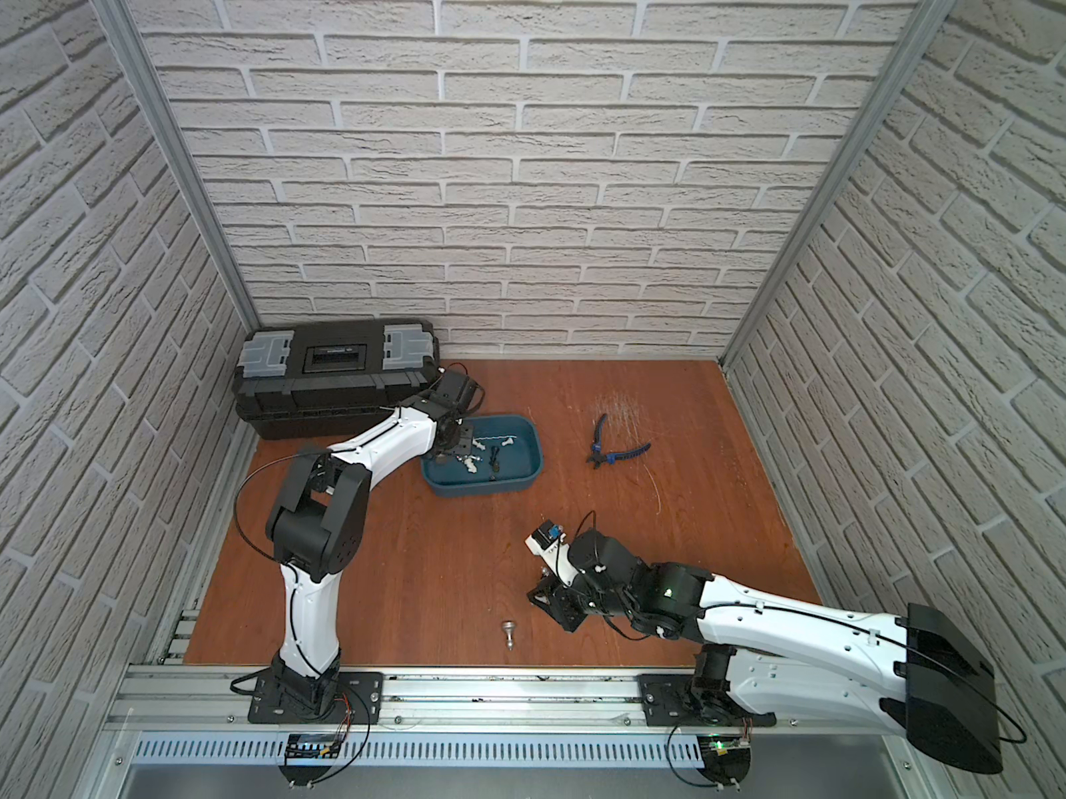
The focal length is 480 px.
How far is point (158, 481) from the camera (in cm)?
84.2
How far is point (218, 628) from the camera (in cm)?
82.4
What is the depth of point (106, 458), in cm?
71.8
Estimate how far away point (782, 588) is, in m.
0.88
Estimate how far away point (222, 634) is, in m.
0.82
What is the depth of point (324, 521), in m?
0.54
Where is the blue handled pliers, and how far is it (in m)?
(597, 457), 1.032 m
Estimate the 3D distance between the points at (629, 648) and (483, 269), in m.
0.80
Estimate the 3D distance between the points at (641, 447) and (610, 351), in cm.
31.0
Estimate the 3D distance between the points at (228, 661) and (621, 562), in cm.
66.2
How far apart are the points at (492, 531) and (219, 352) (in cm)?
69.6
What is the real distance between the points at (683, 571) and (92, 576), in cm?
81.6
